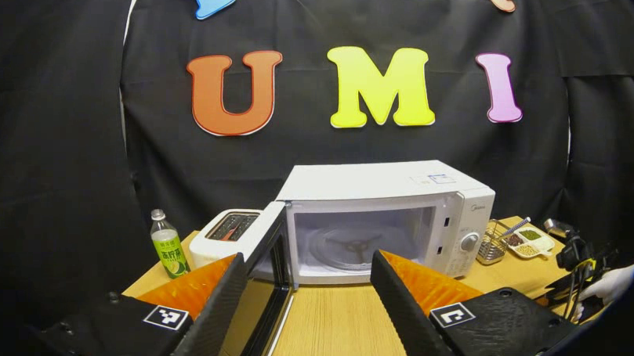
depth check: the surface at (208, 280) beyond the white microwave at (387, 192)? Return JSON.

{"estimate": false}

How far would I have to move to get from the white microwave at (387, 192) to the green-labelled bottle at (169, 247) in a straight line? Use metres. Return JSON.

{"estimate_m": 0.432}

Camera-to-green-labelled bottle at (169, 247) range? Use metres. Return JSON.

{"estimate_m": 0.427}

If I'm looking through this camera, how far away is the surface at (371, 102)? Use metres. Return JSON.

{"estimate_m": 0.700}

is the camera less than 0.28 m away from the surface at (390, 283)
Return JSON.

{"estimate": true}

How far apart are the white toaster at (226, 231) and the surface at (390, 283) in real space, point to point? Use metres. Return JSON.

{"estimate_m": 0.376}

Checking: how far is the white toaster at (226, 231) from my camera right now? Use metres. Return JSON.

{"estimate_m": 0.429}

